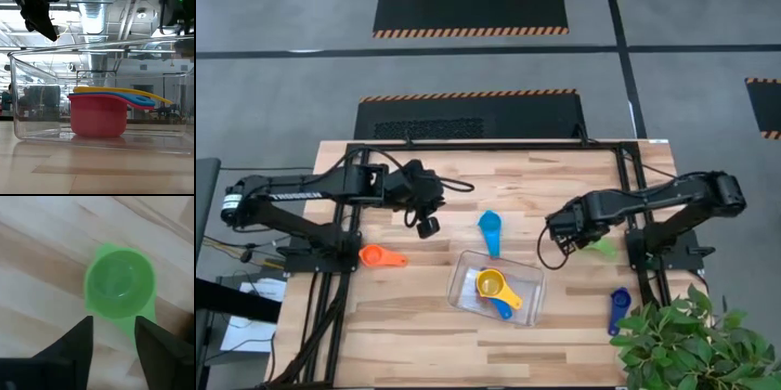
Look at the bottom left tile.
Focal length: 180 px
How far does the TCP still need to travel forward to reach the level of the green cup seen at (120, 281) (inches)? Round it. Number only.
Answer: 4
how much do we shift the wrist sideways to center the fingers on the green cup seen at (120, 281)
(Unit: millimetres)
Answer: 15 to the right
